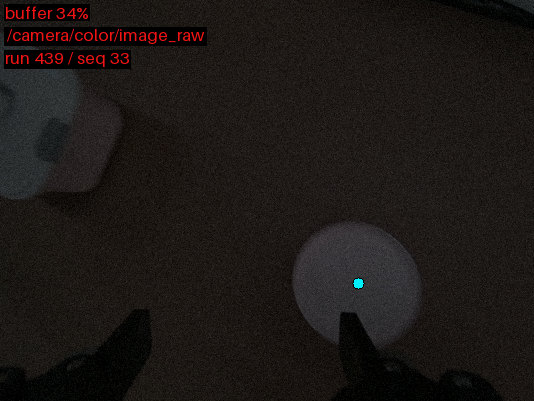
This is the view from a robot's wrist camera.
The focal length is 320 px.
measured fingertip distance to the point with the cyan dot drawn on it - 367 mm
